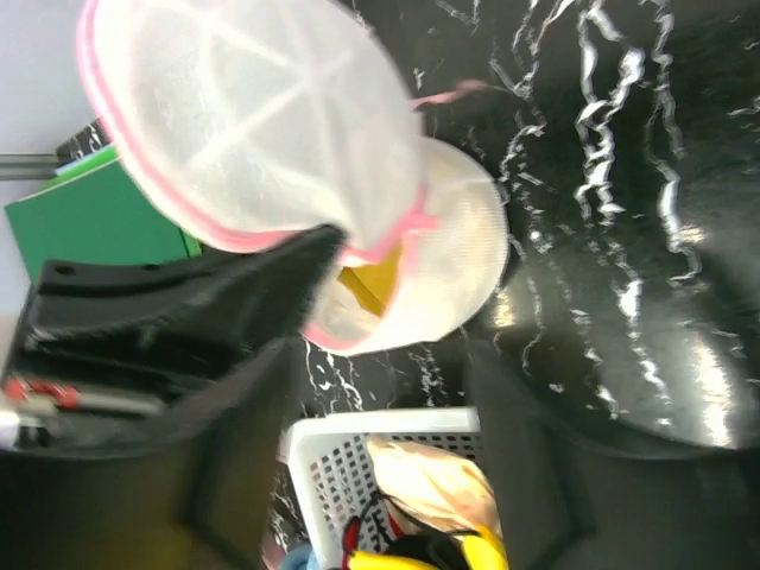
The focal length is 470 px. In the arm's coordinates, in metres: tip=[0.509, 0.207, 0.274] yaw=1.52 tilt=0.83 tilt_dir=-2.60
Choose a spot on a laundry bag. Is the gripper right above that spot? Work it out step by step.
Laundry bag: at (259, 119)
Spot straight below the gripper: (554, 254)
Gap right in the image ≈ -0.060 m
Gap up in the image ≈ 0.077 m
Image right, in the arm's axes = (cos(yaw), sin(yaw)) = (cos(1.52), sin(1.52)) = (0.051, 0.999)
Image up, in the arm's axes = (-sin(yaw), cos(yaw)) = (-0.999, 0.051)
Move = gap right · image right + gap up · image up = -0.060 · (0.051, 0.999) + 0.077 · (-0.999, 0.051) = (-0.080, -0.056) m
Target = tip + move = (0.509, 0.207) + (-0.080, -0.056) = (0.429, 0.151) m
Distance to move = √((-0.080)² + (-0.056)²) = 0.098 m
Lined up (within 0.02 m)? 0.098 ≥ 0.02, so no
